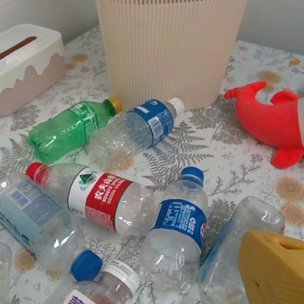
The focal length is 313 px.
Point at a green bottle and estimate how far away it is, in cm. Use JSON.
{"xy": [66, 126], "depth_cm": 45.7}
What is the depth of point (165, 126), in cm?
46.1
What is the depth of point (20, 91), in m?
0.558
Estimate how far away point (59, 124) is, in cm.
45.8
